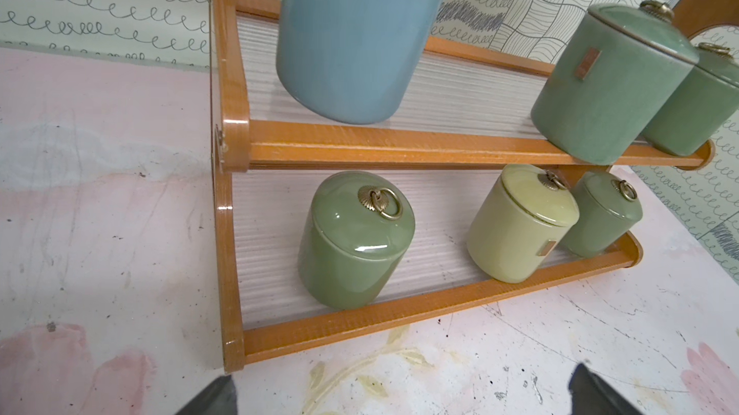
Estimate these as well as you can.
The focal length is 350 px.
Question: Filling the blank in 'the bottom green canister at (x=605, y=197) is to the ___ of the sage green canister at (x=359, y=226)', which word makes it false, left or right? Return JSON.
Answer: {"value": "left"}

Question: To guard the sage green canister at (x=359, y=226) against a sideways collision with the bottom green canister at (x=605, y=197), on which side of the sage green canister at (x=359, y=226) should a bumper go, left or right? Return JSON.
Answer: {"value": "right"}

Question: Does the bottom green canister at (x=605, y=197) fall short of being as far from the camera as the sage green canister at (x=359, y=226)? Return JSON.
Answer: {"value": "no"}

